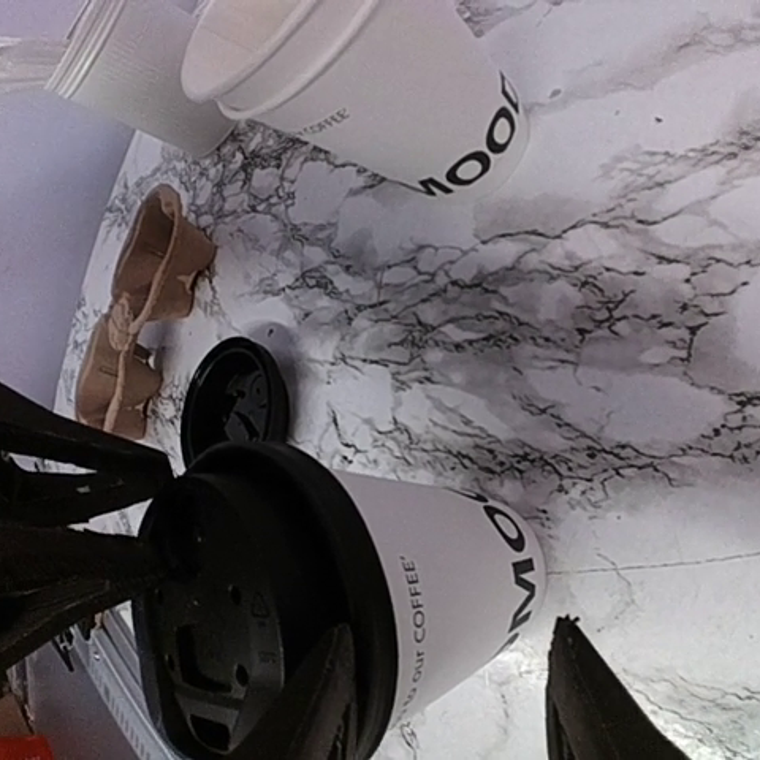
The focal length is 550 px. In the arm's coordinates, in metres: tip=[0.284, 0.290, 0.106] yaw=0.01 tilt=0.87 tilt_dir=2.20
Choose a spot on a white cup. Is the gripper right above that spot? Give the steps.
White cup: pixel (387, 83)
Going straight down, the gripper lands at: (613, 577)
Offset right in the image ≈ -0.030 m
Offset up in the image ≈ 0.153 m
Image right, in the arm's axes = (cos(yaw), sin(yaw)) = (cos(0.01), sin(0.01)) = (1.000, 0.010)
Image up, in the arm's axes = (-sin(yaw), cos(yaw)) = (-0.010, 1.000)
Move = offset right * image right + offset up * image up = -0.030 * (1.000, 0.010) + 0.153 * (-0.010, 1.000) = (-0.032, 0.153) m
Target = tip + move = (0.284, 0.290) + (-0.032, 0.153) = (0.252, 0.443) m
Distance to move = sqrt((-0.032)^2 + 0.153^2) = 0.156 m
Lined up (within 0.02 m)? 0.156 >= 0.02, so no
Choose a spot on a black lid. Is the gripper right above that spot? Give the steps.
Black lid: pixel (239, 399)
Going straight down, the gripper lands at: (613, 577)
Offset right in the image ≈ -0.213 m
Offset up in the image ≈ 0.085 m
Image right, in the arm's axes = (cos(yaw), sin(yaw)) = (cos(0.01), sin(0.01)) = (1.000, 0.010)
Image up, in the arm's axes = (-sin(yaw), cos(yaw)) = (-0.010, 1.000)
Move = offset right * image right + offset up * image up = -0.213 * (1.000, 0.010) + 0.085 * (-0.010, 1.000) = (-0.214, 0.083) m
Target = tip + move = (0.284, 0.290) + (-0.214, 0.083) = (0.070, 0.373) m
Distance to move = sqrt((-0.214)^2 + 0.083^2) = 0.230 m
Lined up (within 0.02 m)? 0.230 >= 0.02, so no
